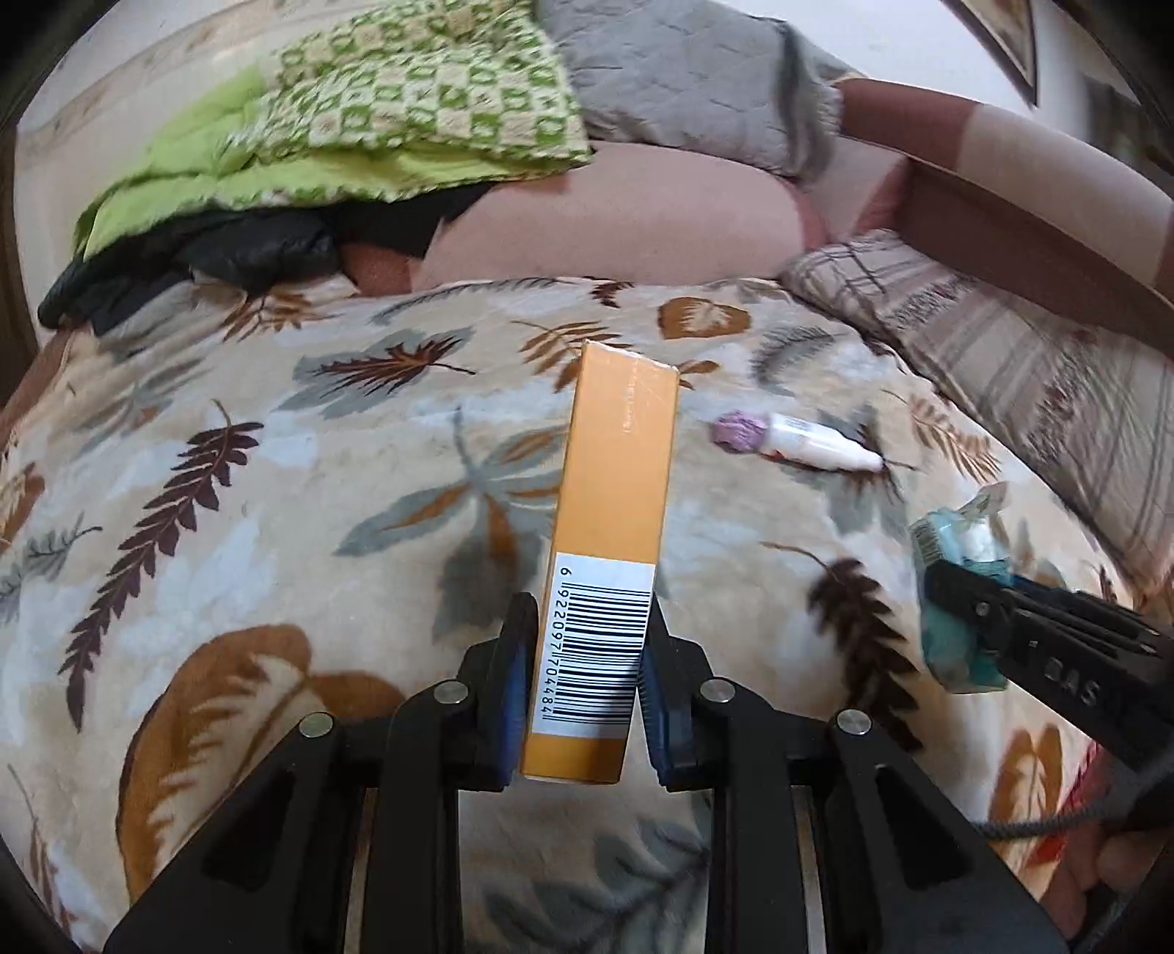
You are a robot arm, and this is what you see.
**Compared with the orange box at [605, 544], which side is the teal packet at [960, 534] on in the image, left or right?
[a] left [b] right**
[b] right

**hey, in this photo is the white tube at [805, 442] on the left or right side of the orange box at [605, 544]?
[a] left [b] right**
[b] right

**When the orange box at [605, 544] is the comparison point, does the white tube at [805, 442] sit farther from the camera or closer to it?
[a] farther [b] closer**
[a] farther

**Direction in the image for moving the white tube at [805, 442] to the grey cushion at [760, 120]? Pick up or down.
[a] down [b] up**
[b] up

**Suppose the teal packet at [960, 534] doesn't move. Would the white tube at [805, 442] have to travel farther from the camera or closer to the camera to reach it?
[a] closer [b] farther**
[a] closer

